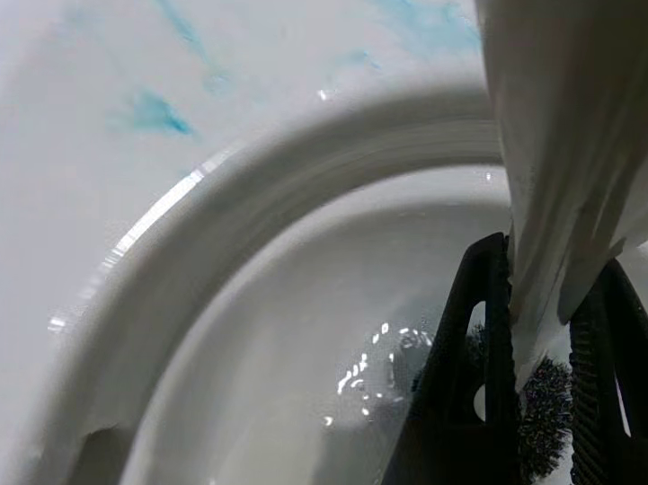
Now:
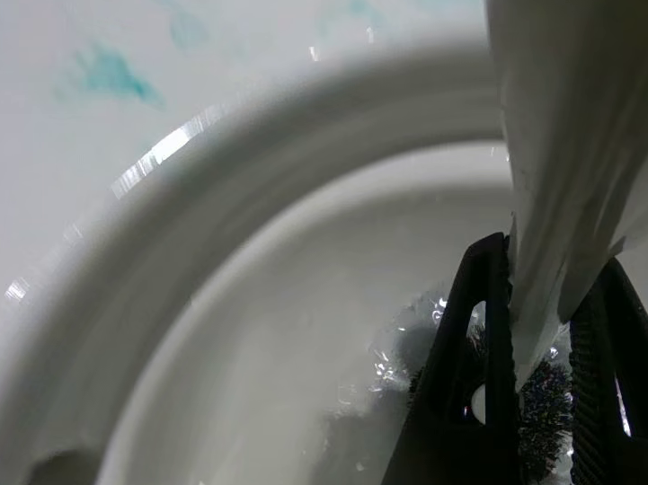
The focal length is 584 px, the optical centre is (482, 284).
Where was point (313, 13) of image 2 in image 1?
[321, 62]
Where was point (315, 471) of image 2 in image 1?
[316, 457]
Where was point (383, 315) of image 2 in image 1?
[377, 317]
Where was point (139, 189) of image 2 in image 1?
[176, 209]
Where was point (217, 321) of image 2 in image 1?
[233, 320]
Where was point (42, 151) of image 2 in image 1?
[98, 177]
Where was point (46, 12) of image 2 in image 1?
[100, 61]
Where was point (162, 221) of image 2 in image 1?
[194, 235]
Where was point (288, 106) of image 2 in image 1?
[299, 139]
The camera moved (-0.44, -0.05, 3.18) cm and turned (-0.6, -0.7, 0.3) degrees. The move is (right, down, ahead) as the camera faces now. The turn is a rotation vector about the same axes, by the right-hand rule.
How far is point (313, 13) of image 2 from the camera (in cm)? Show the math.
Match in image 1: (321, 62)
Lens distortion: small
Corrected for the turn = (321, 62) rotated by (0.6, 0.7, -0.3) degrees = (327, 57)
Disparity in y = 57 - 13 = 44 px
Pixels from centre = 57 - 284 = -227 px
Depth = (focal length * move down - pixels from centre * move ahead) / disparity = (584 * (-0.05) - (-227) * 3.18) / 44 = (-29.2 - (-721.86)) / 44 = 692.66 / 44 = 15.7 cm
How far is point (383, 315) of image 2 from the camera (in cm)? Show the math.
Match in image 1: (377, 317)
Lens distortion: small
Corrected for the turn = (377, 317) rotated by (0.6, 0.7, -0.3) degrees = (385, 311)
Disparity in y = 311 - 315 = -4 px, too small to triangulate
Estimated depth: about 27.3 cm
